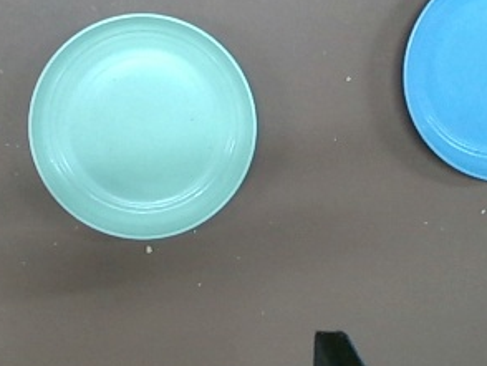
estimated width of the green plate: 19.8 centimetres
